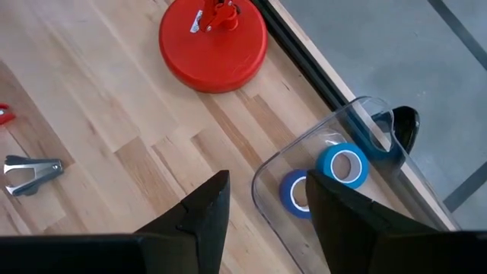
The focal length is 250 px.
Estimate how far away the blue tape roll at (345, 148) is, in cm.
31.4
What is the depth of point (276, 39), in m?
0.360
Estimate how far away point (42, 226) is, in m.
0.303
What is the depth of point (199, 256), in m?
0.061
